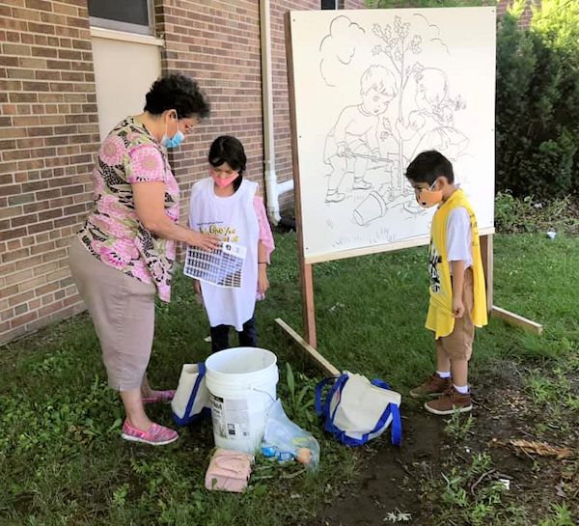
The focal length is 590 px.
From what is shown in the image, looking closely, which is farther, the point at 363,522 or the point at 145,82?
the point at 145,82

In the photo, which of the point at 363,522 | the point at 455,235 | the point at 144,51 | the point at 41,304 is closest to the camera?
the point at 363,522

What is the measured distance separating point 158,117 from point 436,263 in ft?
5.48

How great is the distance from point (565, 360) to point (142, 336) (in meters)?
2.77

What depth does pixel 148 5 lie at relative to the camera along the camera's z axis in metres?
5.87

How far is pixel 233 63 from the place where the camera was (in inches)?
287

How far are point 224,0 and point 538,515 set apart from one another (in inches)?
253

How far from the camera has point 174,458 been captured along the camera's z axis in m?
2.94

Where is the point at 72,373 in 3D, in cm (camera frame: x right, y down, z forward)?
(-141, 72, 386)

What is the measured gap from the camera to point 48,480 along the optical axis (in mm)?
2770

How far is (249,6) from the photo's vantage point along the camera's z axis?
298 inches

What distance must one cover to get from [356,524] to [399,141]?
8.29 feet

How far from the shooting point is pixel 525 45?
7953 mm

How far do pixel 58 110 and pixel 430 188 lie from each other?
3.07 metres

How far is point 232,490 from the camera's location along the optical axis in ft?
8.77

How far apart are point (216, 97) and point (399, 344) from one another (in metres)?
4.11

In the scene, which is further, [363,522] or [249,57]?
[249,57]

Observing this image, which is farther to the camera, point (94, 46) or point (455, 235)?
point (94, 46)

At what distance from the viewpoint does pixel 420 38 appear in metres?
3.99

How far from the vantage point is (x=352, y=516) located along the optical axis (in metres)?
2.56

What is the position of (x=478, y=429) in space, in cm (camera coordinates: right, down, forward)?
(102, 90, 320)

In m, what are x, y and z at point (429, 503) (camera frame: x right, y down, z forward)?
(0.62, 1.07, 2.62)

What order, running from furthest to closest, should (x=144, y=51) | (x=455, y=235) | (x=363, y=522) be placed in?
(x=144, y=51), (x=455, y=235), (x=363, y=522)
